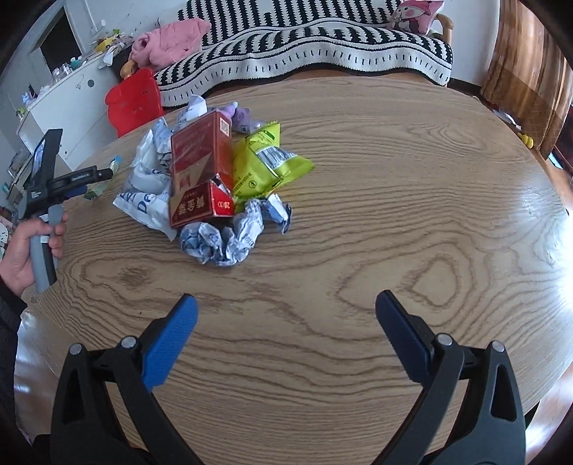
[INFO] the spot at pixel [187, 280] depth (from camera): 6 in.
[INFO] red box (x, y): [201, 167]
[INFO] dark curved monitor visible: No.
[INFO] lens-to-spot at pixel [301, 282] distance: 6 in.
